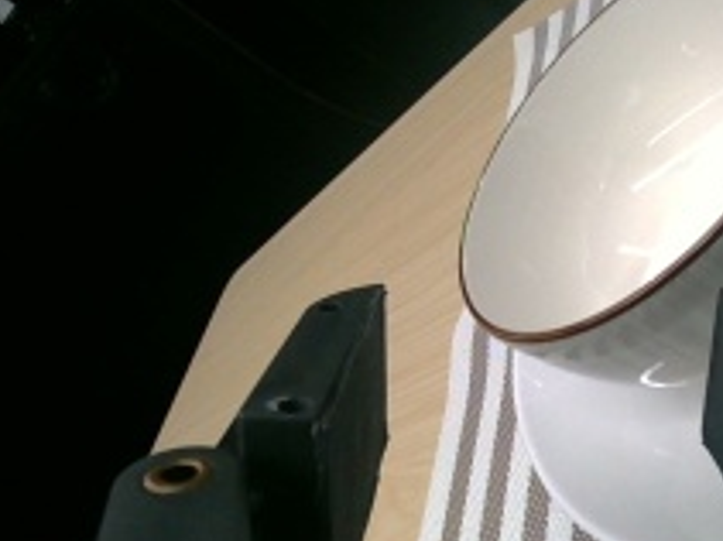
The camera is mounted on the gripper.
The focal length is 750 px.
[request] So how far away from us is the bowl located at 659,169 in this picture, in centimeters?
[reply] 20.6
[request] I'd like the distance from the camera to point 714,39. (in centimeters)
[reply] 18.9
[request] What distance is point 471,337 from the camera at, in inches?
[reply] 12.8
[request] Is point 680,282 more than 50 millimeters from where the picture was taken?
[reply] yes
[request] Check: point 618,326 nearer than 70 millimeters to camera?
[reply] no
